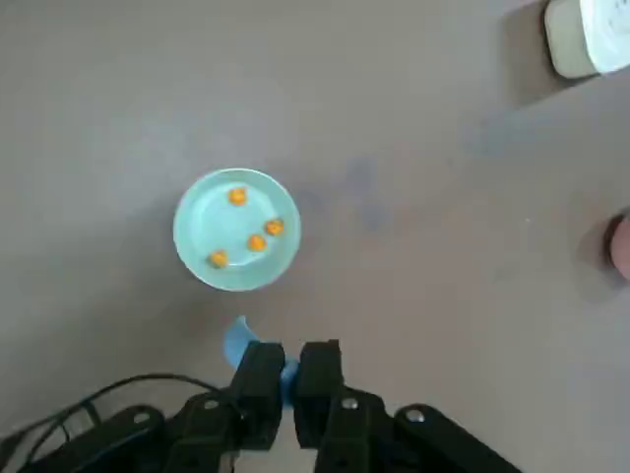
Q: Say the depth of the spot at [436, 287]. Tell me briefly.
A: Somewhere near 50.6cm.
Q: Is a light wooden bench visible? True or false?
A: False.
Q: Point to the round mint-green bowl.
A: [236, 229]
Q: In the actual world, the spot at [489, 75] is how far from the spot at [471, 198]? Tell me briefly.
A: It's about 15.9cm.
